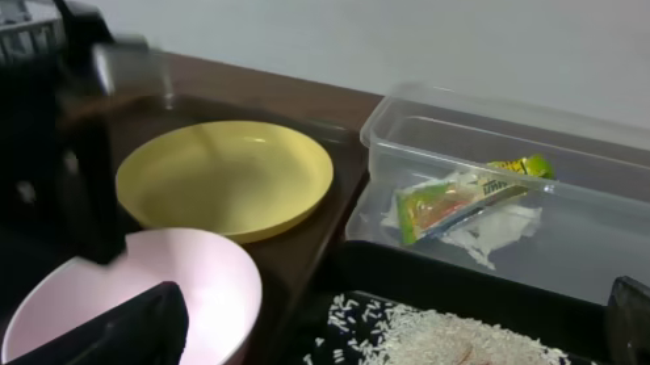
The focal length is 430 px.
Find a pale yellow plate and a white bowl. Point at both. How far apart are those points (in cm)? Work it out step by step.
Pale yellow plate: pixel (229, 177), depth ~ 40.2 cm
White bowl: pixel (195, 257), depth ~ 27.0 cm
Gap across the image ~ 5.3 cm
Depth gap = 40.2 - 27.0 = 13.2 cm
Total distance = sqrt(gap across the image**2 + depth gap**2) = sqrt(5.3**2 + 13.2**2) = 14.2 cm
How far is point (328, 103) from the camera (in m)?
0.579
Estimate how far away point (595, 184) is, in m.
0.382
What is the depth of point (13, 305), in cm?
26.5
